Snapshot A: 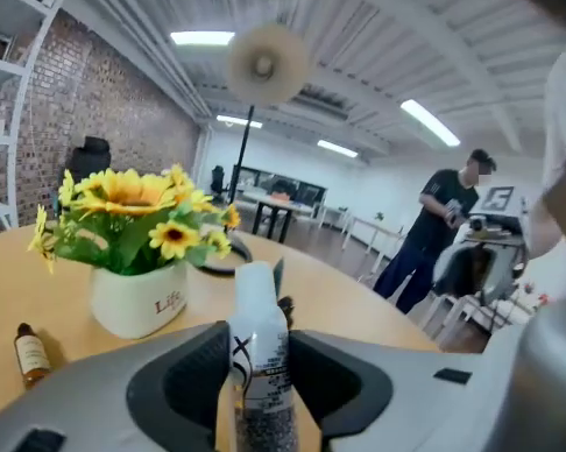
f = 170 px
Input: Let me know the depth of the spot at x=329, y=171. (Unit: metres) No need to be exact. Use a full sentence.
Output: The camera sees the spot at x=329, y=171 at a depth of 5.9 metres.
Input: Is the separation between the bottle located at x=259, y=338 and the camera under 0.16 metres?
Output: Yes.
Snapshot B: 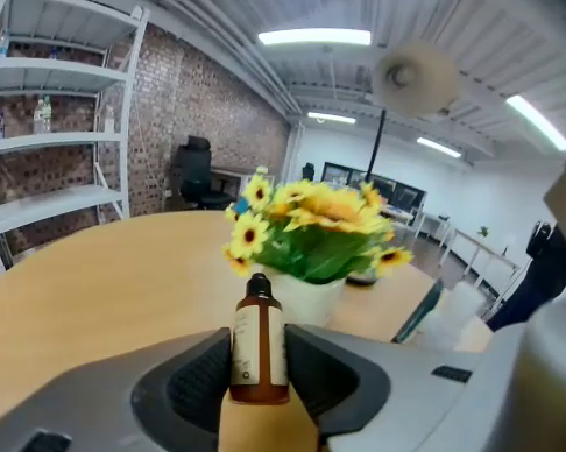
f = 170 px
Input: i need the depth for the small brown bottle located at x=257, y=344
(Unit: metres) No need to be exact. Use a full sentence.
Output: The image puts the small brown bottle located at x=257, y=344 at a depth of 0.1 metres.
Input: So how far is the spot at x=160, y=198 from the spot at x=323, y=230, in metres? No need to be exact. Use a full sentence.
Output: The spot at x=160, y=198 and the spot at x=323, y=230 sit about 2.4 metres from each other.
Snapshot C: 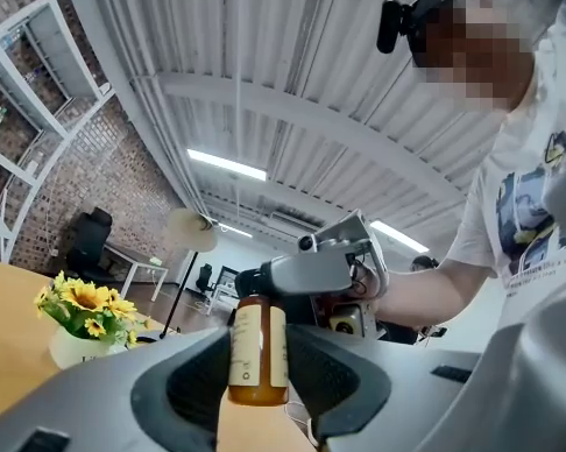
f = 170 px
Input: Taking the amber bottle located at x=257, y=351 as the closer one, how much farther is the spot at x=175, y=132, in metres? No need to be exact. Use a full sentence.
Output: The range offset of the spot at x=175, y=132 beyond the amber bottle located at x=257, y=351 is 2.1 metres.
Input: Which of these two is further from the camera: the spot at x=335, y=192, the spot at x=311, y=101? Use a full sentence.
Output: Measured from the camera, the farther of the spot at x=335, y=192 and the spot at x=311, y=101 is the spot at x=335, y=192.
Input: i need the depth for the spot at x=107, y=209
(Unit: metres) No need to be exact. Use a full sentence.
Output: The distance between the lens and the spot at x=107, y=209 is 1.8 metres.
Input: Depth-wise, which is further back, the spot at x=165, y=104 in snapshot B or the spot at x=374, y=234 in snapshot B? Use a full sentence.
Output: Between the spot at x=165, y=104 in snapshot B and the spot at x=374, y=234 in snapshot B, the object deeper in the scene is the spot at x=165, y=104 in snapshot B.
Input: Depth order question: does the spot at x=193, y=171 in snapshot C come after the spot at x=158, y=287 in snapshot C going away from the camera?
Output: Yes.
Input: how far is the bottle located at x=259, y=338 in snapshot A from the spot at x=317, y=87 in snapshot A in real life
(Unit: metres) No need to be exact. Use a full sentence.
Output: The actual distance between the spot at x=317, y=87 in snapshot A and the bottle located at x=259, y=338 in snapshot A is close to 4.0 metres.
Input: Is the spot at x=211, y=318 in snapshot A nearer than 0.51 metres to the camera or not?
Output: Yes.
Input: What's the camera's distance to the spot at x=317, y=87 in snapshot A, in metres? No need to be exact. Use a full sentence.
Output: Judging by eye, the spot at x=317, y=87 in snapshot A is 3.0 metres from the camera.
